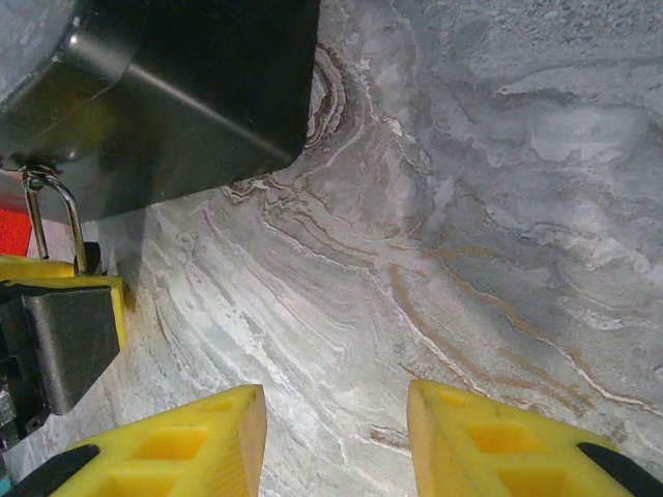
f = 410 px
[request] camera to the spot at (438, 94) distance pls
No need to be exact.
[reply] The depth is 13 centimeters.
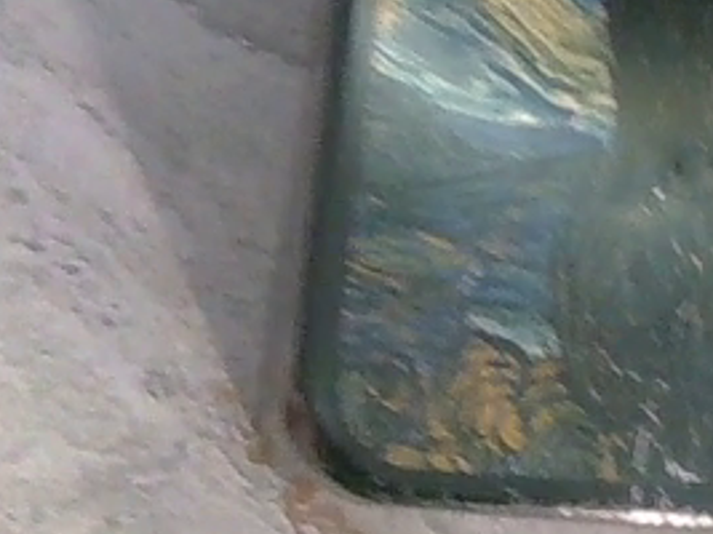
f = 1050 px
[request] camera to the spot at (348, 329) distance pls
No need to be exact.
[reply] The depth is 13 centimeters.
